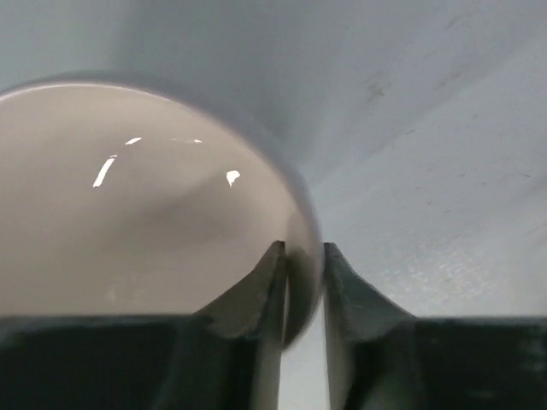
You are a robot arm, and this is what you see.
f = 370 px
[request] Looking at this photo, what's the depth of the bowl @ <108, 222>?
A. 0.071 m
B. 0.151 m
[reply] B
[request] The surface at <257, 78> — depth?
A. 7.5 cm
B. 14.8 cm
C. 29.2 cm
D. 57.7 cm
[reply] B
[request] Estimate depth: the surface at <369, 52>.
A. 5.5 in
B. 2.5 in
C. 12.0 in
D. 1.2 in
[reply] A
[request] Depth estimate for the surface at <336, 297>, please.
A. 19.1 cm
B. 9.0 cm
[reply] B
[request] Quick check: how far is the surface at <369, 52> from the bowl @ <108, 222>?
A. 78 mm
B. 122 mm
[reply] B
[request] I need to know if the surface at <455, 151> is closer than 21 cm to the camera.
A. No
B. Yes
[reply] B
